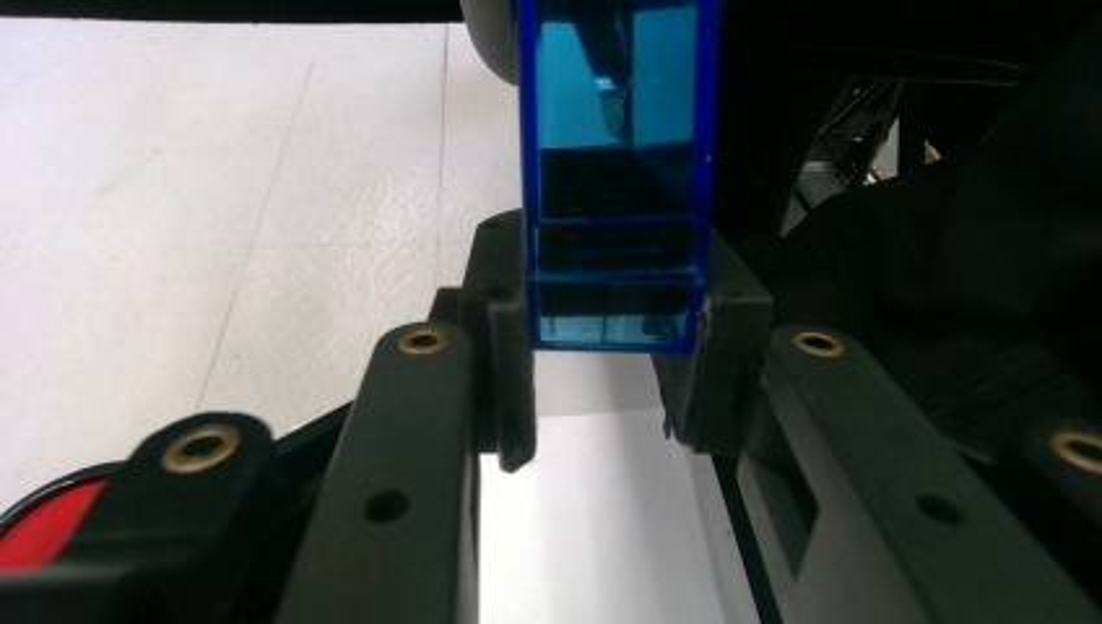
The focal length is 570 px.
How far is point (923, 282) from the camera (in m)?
0.277
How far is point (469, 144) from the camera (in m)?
0.341
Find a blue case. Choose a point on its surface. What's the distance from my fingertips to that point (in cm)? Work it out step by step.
Where the fingertips would meet: at (576, 287), depth ~ 10.8 cm
Blue case: at (617, 55), depth ~ 8.3 cm
Forward = object depth - fingertip depth = 8.3 - 10.8 = -2.5 cm
Right of the fingertips ~ 0.5 cm
Down from the fingertips ~ -3.3 cm
Total distance = sqrt(forward**2 + right**2 + down**2) = sqrt((-2.5)**2 + 0.5**2 + (-3.3)**2) = 4.2 cm
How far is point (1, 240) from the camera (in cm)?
27.1
